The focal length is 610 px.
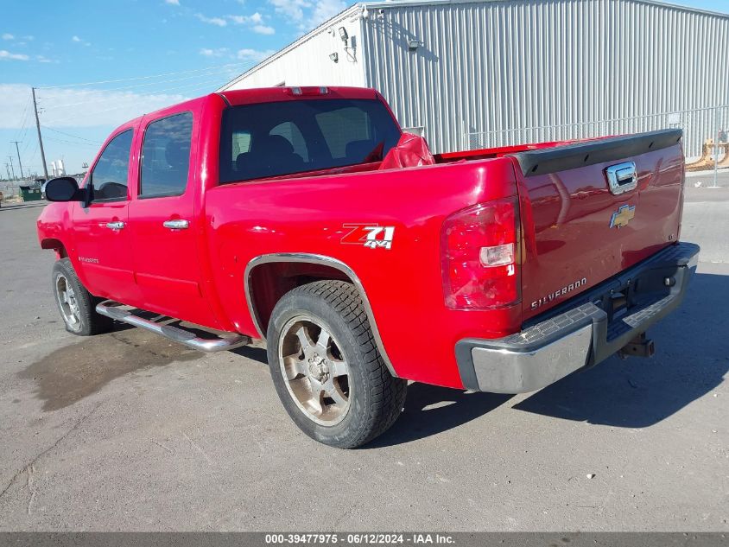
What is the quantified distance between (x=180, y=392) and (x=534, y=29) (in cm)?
1815

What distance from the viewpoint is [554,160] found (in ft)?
8.60

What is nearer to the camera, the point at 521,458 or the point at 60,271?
the point at 521,458

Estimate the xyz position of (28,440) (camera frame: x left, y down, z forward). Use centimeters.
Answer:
(209, 103, 377)

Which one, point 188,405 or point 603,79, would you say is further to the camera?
point 603,79

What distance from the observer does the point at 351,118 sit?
4672 millimetres

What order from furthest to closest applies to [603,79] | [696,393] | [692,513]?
[603,79] > [696,393] > [692,513]

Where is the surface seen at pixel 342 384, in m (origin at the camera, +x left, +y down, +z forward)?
(0.13, 0.63, 3.46)

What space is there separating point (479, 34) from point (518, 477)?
17.3 m

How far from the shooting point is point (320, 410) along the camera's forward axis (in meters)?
3.40

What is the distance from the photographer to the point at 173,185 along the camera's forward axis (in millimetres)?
4019

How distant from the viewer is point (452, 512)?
8.75 ft

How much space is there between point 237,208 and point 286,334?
29.9 inches

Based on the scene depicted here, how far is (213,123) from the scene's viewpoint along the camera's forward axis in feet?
12.5

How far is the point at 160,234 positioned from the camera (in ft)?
13.3

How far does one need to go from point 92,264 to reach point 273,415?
2422 millimetres

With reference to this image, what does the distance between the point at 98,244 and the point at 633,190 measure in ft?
13.1

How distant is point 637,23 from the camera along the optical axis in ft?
69.7

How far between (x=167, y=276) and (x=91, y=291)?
5.86 feet

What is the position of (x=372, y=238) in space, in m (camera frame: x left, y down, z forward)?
(-0.04, -0.15, 2.73)

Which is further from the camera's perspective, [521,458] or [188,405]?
[188,405]

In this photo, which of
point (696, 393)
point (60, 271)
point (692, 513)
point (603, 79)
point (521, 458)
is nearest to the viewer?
point (692, 513)

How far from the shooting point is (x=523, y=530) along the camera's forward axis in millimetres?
2512
